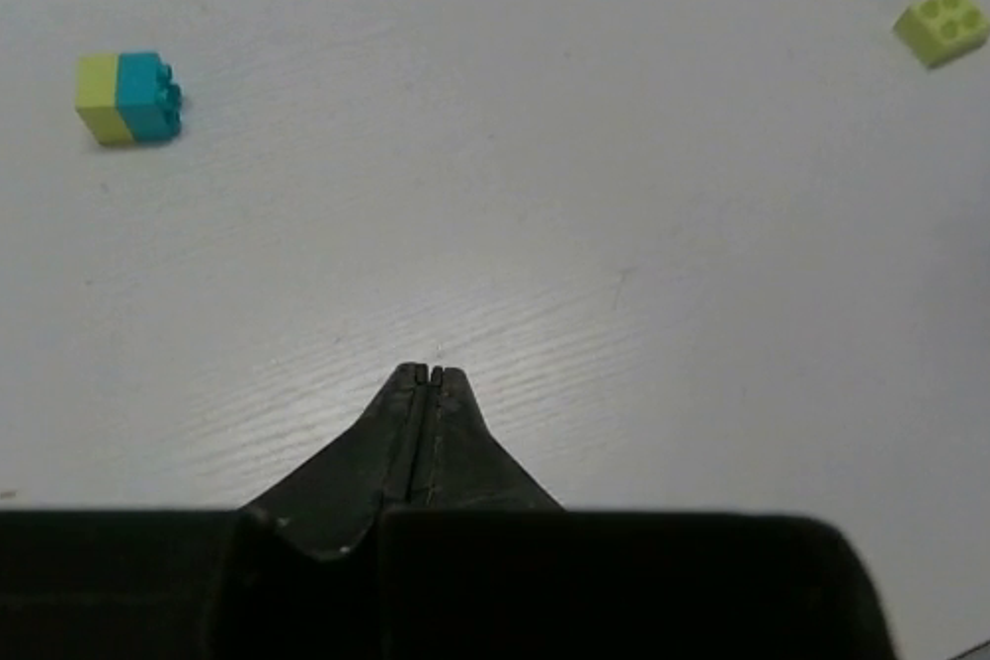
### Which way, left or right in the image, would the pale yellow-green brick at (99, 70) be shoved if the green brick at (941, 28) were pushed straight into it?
left

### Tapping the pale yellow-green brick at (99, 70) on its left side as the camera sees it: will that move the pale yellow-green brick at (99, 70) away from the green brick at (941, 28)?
no

